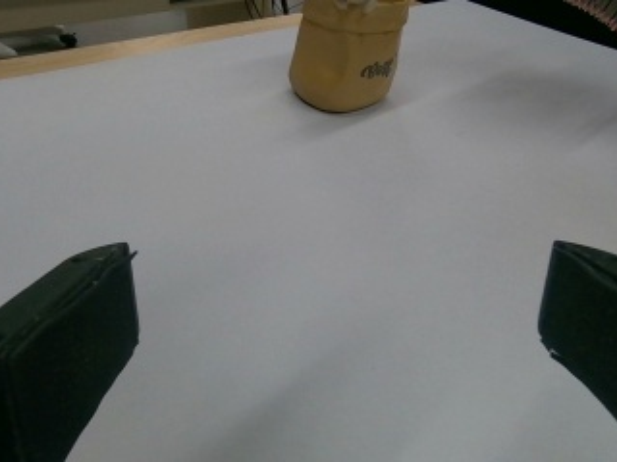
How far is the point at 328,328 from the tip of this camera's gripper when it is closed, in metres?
0.075

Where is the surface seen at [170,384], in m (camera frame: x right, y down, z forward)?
(-0.052, 0.057, 0.154)

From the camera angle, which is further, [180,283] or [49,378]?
[180,283]

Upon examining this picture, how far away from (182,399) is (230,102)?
0.235 meters

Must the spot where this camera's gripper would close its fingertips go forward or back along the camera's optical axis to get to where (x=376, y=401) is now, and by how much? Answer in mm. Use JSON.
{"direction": "forward", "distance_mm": 44}

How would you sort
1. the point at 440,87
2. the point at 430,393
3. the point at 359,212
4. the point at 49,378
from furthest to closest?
the point at 440,87
the point at 359,212
the point at 430,393
the point at 49,378

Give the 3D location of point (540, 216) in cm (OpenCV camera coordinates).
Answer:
(14.0, -0.9, 25.6)

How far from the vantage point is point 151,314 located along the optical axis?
6.88 inches

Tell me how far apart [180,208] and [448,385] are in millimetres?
157

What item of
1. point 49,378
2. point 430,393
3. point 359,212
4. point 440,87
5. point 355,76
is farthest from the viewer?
point 440,87

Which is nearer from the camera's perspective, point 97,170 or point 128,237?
point 128,237

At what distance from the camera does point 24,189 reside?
0.735 ft

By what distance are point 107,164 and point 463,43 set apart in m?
0.422

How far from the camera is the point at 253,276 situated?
19.7 centimetres

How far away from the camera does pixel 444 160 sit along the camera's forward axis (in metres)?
0.292

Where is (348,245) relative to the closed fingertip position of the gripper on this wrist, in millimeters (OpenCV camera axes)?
(15, 0, 106)

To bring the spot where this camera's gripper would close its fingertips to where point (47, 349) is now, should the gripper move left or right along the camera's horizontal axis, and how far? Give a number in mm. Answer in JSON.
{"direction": "left", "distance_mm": 44}

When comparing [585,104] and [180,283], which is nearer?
[180,283]

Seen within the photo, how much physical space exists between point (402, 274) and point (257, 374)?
88 millimetres

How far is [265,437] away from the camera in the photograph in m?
0.144

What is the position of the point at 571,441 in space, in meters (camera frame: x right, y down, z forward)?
(0.096, 0.077, 0.155)

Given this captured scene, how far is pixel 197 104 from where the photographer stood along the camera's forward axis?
0.315 m

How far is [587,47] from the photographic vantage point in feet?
1.694

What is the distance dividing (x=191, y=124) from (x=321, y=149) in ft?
0.307

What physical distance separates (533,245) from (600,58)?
0.387 m

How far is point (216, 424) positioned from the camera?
0.476 ft

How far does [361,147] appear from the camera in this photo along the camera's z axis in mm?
293
